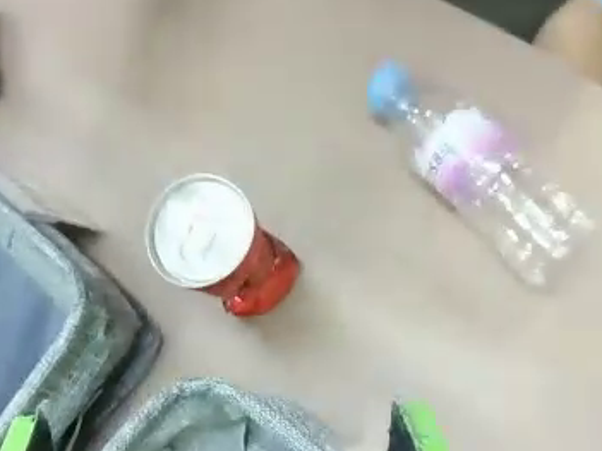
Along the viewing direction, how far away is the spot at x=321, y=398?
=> The depth is 35.2 cm.
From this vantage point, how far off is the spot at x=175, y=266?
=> Depth: 27.2 cm.
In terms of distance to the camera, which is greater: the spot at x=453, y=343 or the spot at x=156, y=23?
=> The farther one is the spot at x=156, y=23.
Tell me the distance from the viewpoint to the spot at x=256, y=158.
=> The spot at x=256, y=158 sits about 42.7 cm away.
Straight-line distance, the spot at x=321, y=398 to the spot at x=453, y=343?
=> roughly 8.4 cm
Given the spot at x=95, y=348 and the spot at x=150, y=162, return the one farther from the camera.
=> The spot at x=150, y=162 is deeper.
